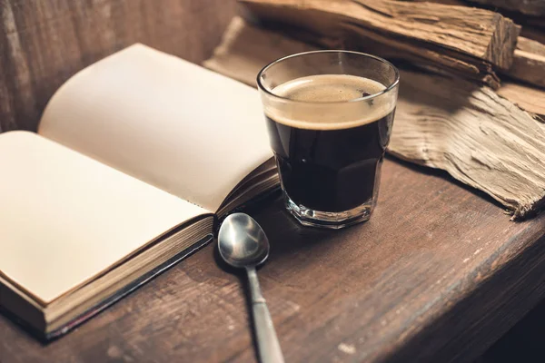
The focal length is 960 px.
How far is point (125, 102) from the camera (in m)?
0.618
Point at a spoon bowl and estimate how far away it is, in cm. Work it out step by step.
Pixel: (242, 241)
Edge pixels: (227, 217), (257, 265)
Apparent size = sqrt((257 - 227)^2 + (265 - 217)^2) = 57 px
Real size ≈ 3.1 cm
Distance = focal length * real size / apparent size = 960 * 3.1 / 57 = 52.2 cm
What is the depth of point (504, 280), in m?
0.524
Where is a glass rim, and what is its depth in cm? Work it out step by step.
Pixel: (329, 102)
Edge pixels: (256, 80), (398, 76)
Apparent size = sqrt((398 - 256)^2 + (80 - 76)^2) = 142 px
Real size ≈ 7.7 cm
Distance = focal length * real size / apparent size = 960 * 7.7 / 142 = 52.1 cm
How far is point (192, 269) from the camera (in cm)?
52.6
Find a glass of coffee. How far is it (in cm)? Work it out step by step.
Pixel: (330, 131)
Edge pixels: (328, 51), (331, 227)
Apparent size = sqrt((331 - 328)^2 + (227 - 51)^2) = 176 px
Real size ≈ 9.9 cm
Distance = focal length * real size / apparent size = 960 * 9.9 / 176 = 54.0 cm
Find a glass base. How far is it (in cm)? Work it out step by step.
Pixel: (329, 216)
Edge pixels: (290, 212), (370, 217)
Apparent size = sqrt((370 - 290)^2 + (217 - 212)^2) = 80 px
Real size ≈ 4.6 cm
Distance = focal length * real size / apparent size = 960 * 4.6 / 80 = 55.2 cm
